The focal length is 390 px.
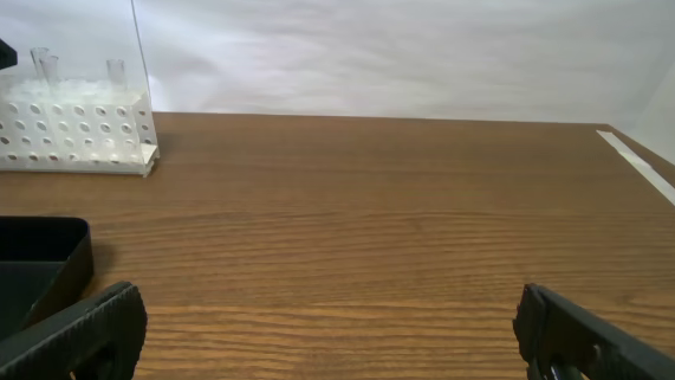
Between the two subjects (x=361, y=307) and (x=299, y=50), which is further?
(x=299, y=50)

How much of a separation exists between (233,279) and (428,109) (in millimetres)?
447

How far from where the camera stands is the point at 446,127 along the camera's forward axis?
0.628m

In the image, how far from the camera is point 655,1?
57.6cm

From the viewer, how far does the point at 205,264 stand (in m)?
0.341

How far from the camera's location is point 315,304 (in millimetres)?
313

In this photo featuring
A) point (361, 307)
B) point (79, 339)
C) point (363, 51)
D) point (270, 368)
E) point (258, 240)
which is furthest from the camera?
point (363, 51)

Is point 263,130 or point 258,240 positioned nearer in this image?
point 258,240

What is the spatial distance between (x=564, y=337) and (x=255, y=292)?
274 millimetres

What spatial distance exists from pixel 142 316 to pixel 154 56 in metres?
0.560

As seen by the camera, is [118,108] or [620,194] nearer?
[118,108]

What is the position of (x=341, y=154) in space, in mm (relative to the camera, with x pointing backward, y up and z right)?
(-526, 48, 5)

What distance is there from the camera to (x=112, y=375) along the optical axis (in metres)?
0.085

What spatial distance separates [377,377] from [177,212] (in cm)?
25.6

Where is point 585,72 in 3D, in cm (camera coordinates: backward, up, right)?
(-63.0, 19.1, 40.5)

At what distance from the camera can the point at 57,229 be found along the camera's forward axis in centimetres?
30.7

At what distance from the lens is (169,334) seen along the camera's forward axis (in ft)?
0.919

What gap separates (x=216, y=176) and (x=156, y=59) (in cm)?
23.6

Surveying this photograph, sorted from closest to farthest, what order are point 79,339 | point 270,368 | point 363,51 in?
point 79,339 < point 270,368 < point 363,51

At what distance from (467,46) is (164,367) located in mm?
569

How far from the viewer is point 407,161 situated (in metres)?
0.522

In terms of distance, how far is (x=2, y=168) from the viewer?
1.339 ft

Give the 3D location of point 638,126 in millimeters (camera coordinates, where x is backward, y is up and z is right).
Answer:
(-688, 114, 536)
